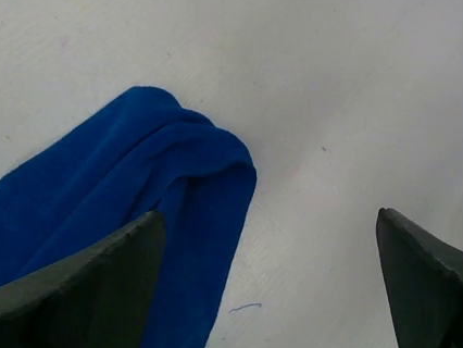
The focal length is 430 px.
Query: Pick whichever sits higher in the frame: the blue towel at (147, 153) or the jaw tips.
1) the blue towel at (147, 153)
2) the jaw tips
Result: 1)
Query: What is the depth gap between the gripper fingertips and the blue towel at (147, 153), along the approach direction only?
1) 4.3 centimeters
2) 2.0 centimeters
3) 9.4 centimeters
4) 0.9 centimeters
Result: 3)
